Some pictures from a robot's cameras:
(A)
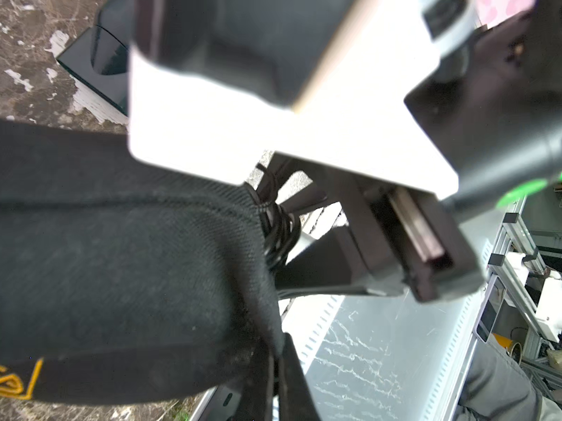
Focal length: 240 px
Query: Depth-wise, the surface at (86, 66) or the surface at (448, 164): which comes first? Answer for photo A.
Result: The surface at (448, 164).
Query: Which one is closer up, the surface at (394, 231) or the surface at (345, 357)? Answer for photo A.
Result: The surface at (394, 231).
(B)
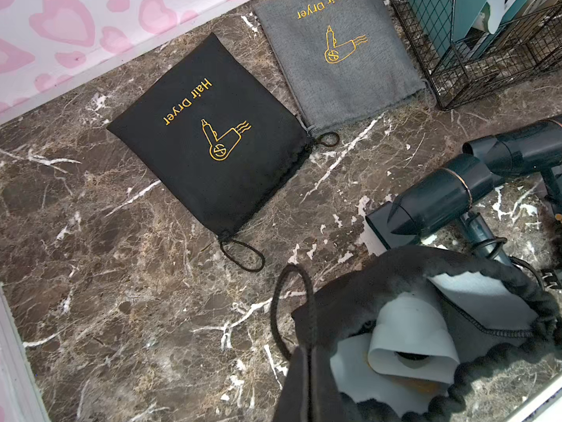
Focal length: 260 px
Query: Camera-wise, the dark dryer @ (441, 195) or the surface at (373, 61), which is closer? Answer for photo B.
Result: The dark dryer @ (441, 195).
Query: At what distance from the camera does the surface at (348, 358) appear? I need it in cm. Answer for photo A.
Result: 39.5 cm.
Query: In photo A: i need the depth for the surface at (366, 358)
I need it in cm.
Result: 41.5 cm.
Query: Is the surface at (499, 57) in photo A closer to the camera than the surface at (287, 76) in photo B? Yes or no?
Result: Yes.
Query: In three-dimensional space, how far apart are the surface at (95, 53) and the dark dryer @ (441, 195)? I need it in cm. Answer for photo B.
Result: 56.7 cm.
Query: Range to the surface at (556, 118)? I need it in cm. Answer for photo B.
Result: 32.2 cm.
